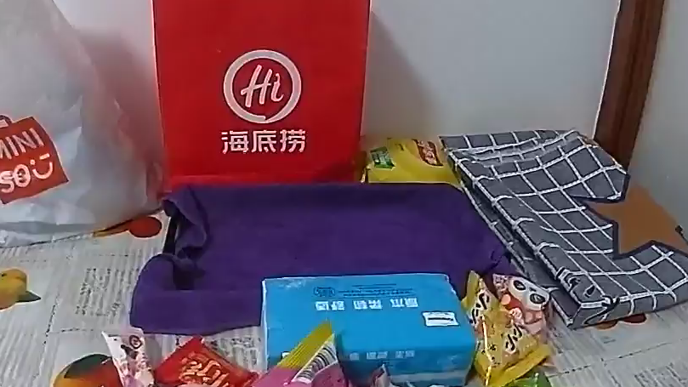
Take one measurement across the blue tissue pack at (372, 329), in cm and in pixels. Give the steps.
Real size ≈ 15.4 cm
Edges: (263, 329), (471, 329)
Apparent size = 471 − 263 = 208 px
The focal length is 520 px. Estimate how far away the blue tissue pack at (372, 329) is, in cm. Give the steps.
Distance from the camera = focal length × real size ÷ apparent size = 520 × 15.4 ÷ 208 = 38.5 cm
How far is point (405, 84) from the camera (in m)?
0.695
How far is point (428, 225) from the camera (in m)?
0.599
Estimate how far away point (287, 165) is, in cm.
60.8
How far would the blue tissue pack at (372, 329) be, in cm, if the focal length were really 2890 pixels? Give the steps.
Distance from the camera = focal length × real size ÷ apparent size = 2890 × 15.4 ÷ 208 = 214.0 cm
